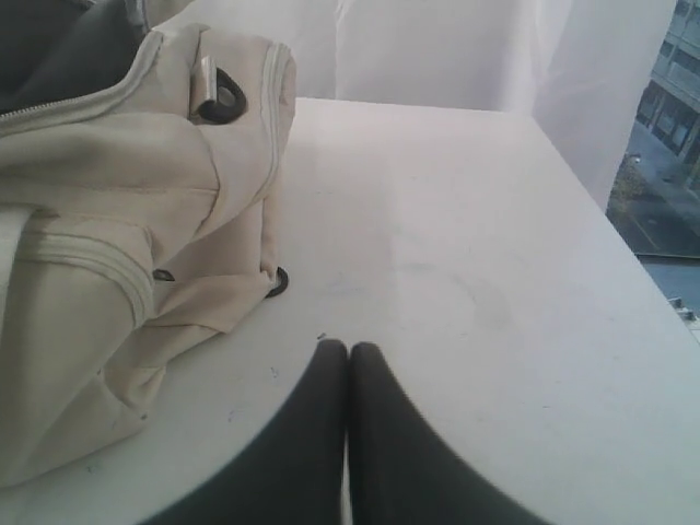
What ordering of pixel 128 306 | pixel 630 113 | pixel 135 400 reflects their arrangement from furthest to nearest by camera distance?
pixel 630 113, pixel 135 400, pixel 128 306

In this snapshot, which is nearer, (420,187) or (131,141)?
(131,141)

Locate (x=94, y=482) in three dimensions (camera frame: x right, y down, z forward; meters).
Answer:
(-0.125, 0.120, 0.269)

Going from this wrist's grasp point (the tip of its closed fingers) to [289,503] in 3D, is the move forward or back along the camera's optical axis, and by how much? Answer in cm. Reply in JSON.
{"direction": "back", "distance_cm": 5.9}

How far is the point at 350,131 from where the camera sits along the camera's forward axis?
632 mm

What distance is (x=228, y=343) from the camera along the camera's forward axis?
34.8 cm

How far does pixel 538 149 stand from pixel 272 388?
446 mm

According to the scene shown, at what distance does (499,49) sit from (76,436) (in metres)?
0.686

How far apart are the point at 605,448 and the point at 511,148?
392 millimetres

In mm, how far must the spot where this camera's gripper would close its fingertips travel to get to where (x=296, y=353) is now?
231

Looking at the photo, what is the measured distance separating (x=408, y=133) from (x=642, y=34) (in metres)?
0.336

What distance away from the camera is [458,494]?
0.066m

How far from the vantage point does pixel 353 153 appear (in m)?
0.587

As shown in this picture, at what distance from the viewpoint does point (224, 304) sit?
349mm

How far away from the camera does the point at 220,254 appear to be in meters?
0.356

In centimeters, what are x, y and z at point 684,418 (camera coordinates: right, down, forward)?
(20.0, 10.7, 32.4)

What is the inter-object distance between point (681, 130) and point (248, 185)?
8.742ft

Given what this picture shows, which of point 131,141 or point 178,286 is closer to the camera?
point 131,141

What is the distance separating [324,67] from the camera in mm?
759

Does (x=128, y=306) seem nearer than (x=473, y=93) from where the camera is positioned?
Yes

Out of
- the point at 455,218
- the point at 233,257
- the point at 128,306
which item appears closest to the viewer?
the point at 128,306

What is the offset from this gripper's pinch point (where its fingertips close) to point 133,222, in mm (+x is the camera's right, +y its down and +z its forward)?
(-94, -39, 120)

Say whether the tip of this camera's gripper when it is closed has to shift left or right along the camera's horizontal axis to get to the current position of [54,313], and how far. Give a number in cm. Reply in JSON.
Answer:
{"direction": "left", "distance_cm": 11.9}

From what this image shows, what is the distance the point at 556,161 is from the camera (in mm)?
600

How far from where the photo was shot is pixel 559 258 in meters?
0.449

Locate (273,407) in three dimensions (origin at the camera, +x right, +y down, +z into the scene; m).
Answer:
(-0.043, 0.097, 0.311)

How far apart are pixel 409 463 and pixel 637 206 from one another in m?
2.420
